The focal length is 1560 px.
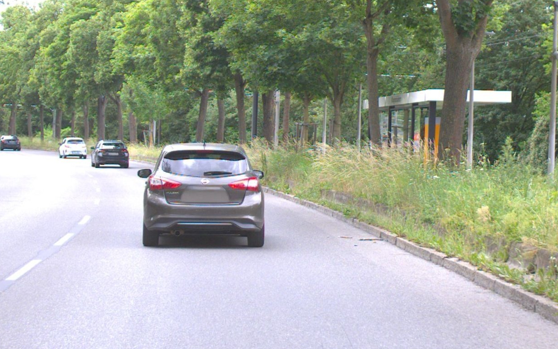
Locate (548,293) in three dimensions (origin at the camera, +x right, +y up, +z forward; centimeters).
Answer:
(249, -109, 1443)

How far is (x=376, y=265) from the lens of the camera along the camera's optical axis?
19657mm

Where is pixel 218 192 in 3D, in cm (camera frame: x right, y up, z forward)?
(-84, -24, 2151)

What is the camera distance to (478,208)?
68.8 feet

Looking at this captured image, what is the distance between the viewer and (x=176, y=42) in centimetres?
7622

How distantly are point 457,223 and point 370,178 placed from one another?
1431 centimetres

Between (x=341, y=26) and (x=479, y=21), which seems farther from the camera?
(x=341, y=26)

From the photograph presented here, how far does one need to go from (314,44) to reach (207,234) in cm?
2343

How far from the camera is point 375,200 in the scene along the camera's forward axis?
1241 inches

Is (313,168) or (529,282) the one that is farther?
(313,168)

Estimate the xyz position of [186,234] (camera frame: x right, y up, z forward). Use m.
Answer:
(-1.29, -0.82, 21.67)

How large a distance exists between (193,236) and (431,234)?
3.40m

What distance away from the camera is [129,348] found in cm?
1154

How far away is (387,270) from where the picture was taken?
1881cm

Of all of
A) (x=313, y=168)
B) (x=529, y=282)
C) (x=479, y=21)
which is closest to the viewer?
(x=529, y=282)

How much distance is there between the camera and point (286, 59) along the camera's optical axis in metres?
45.8

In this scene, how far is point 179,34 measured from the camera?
75.4m

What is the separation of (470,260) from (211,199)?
430cm

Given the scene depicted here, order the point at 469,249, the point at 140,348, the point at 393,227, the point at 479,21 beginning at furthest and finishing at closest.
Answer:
the point at 479,21, the point at 393,227, the point at 469,249, the point at 140,348

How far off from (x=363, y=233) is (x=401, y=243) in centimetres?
245

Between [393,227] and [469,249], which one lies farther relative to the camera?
[393,227]

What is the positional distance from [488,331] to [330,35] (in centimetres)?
3183

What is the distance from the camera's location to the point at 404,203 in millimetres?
28344
